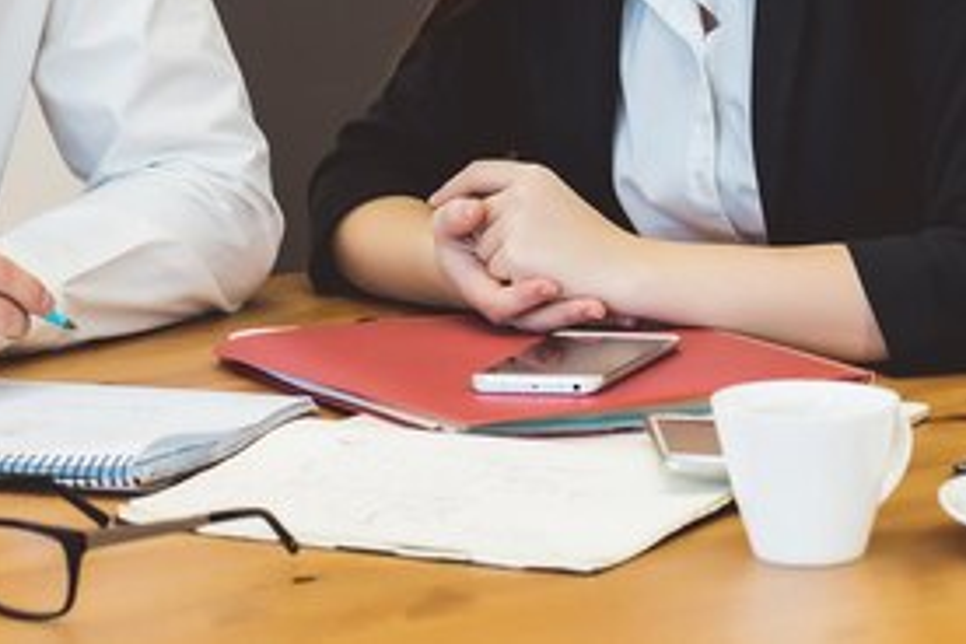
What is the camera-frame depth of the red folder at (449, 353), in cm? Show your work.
Edges: (225, 340), (870, 378)
Actual span parallel to the image plane ≈ 33.5 cm
Span in pixels = √((870 − 225)² + (378 − 340)²) = 646 px
Focal length ≈ 4600 px
Depth = focal length × actual span ÷ span in pixels = 4600 × 33.5 ÷ 646 = 238.5 cm
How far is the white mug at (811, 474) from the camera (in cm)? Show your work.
Edges: (712, 421), (913, 421)
Actual span parallel to the image plane ≈ 8.8 cm
Span in pixels = 913 − 712 = 201 px
Depth = focal length × actual span ÷ span in pixels = 4600 × 8.8 ÷ 201 = 201.4 cm
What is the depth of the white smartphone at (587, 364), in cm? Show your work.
Edges: (471, 387), (679, 338)
Actual span parallel to the image plane ≈ 11.0 cm
Span in pixels = √((679 − 471)² + (387 − 338)²) = 214 px
Depth = focal length × actual span ÷ span in pixels = 4600 × 11.0 ÷ 214 = 236.4 cm
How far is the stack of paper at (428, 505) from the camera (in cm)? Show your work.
Edges: (197, 478), (719, 513)
Actual span parallel to the image plane ≈ 24.5 cm
Span in pixels = √((719 − 197)² + (513 − 478)²) = 523 px
Depth = focal length × actual span ÷ span in pixels = 4600 × 24.5 ÷ 523 = 215.5 cm
